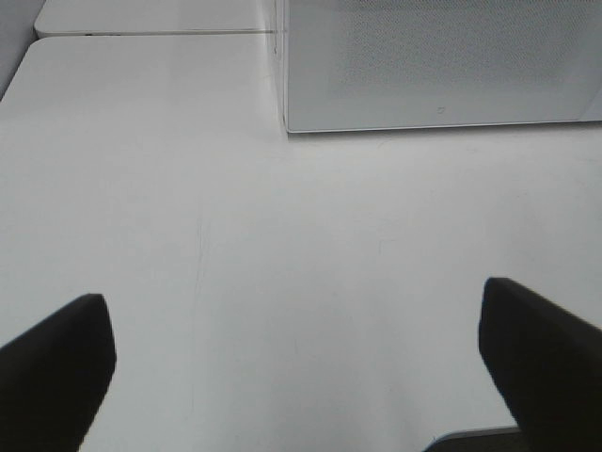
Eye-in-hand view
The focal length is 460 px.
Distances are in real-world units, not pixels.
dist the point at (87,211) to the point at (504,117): 472 millimeters
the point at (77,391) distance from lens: 103 millimeters
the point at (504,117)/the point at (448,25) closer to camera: the point at (448,25)
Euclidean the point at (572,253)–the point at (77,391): 459 millimeters
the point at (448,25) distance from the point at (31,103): 493 millimeters
